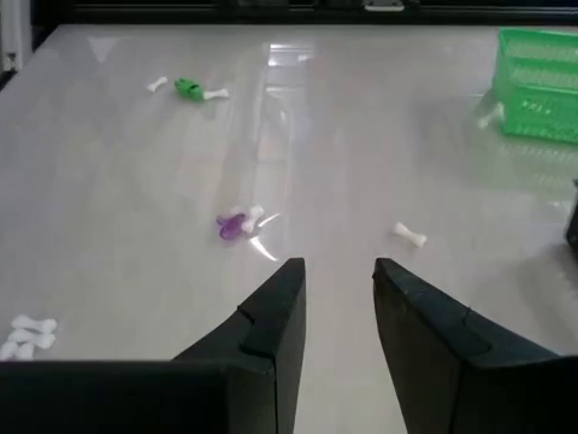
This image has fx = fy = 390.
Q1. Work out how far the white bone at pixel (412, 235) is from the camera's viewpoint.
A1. Approximately 0.280 m.

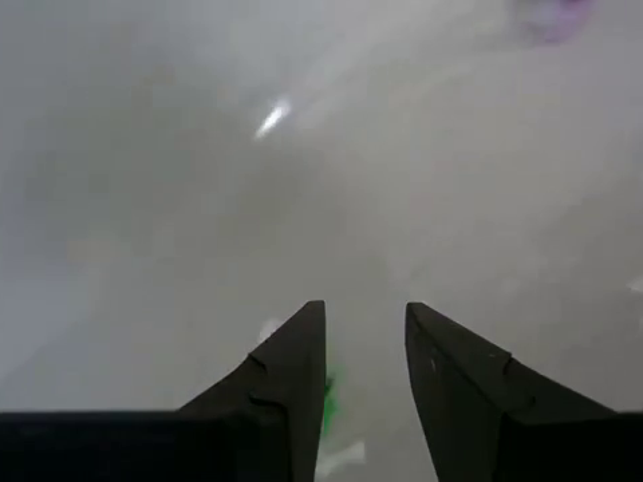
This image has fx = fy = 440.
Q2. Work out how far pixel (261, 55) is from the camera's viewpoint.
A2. Approximately 0.138 m.

